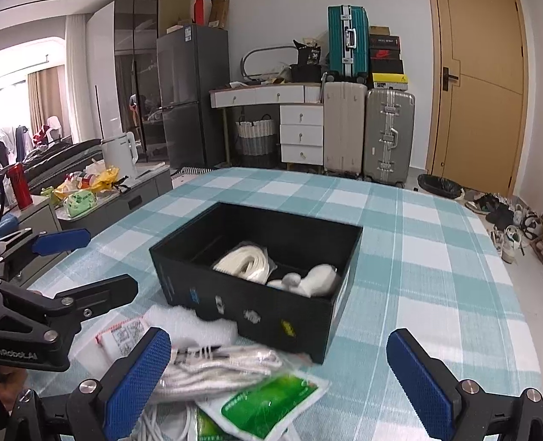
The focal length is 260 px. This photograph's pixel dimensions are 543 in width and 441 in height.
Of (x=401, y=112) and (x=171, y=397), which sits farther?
(x=401, y=112)

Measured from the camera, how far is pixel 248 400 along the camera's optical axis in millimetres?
142

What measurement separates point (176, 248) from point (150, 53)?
9.345 feet

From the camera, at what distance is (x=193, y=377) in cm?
13.3

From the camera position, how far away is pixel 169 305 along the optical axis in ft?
0.85

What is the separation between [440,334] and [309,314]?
0.499ft

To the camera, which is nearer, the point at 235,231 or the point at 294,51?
the point at 235,231

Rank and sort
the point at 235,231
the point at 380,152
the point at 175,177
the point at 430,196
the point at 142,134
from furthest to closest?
the point at 142,134, the point at 175,177, the point at 380,152, the point at 430,196, the point at 235,231

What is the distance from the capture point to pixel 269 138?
211.8 cm

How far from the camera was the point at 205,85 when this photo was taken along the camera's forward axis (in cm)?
209.8

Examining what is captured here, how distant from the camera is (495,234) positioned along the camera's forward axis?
3.198ft

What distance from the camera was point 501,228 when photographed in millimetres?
1179

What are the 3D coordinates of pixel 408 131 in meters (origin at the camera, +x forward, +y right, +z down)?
(1.563, 0.923, -0.639)

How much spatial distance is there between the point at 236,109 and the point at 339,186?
7.036 ft

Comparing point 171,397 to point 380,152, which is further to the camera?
point 380,152

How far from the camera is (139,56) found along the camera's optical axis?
2183 millimetres

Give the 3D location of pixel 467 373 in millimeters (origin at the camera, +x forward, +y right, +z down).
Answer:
(157, 178, 130)

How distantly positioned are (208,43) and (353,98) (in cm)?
141.9

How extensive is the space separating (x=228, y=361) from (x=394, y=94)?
6.122 ft

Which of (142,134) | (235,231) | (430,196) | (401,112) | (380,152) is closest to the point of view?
(235,231)

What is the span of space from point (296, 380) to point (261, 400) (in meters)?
0.03

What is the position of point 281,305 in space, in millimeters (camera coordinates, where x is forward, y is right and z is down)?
(179, 7, 60)

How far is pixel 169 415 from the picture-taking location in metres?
0.15
